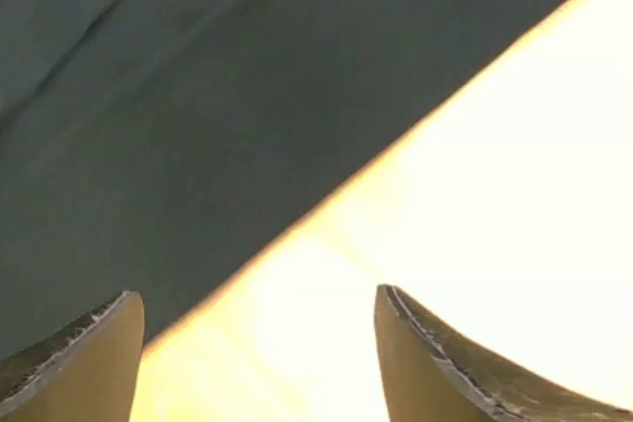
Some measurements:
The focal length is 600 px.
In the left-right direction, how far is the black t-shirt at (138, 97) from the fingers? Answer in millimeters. left 63
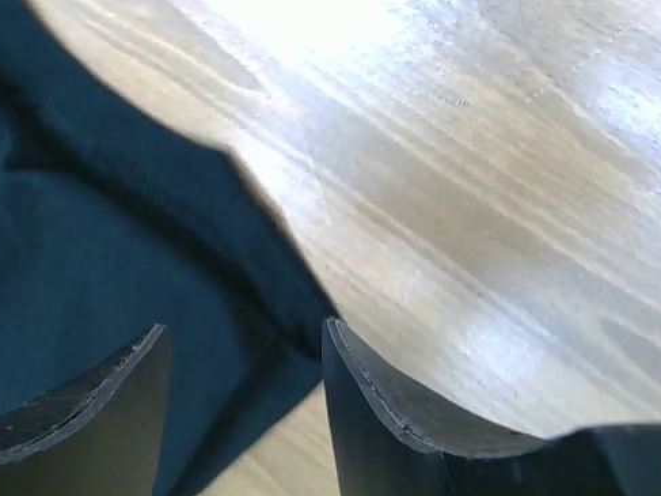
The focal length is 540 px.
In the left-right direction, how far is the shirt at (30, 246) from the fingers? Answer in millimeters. left 105
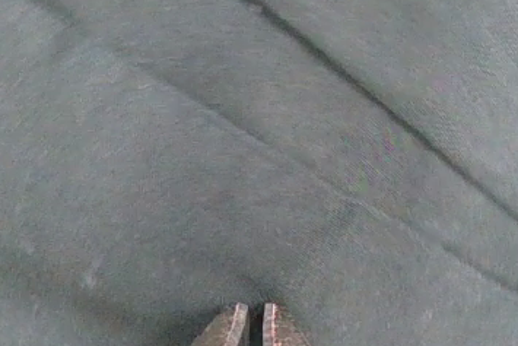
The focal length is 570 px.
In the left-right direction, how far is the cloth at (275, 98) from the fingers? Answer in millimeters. right 5
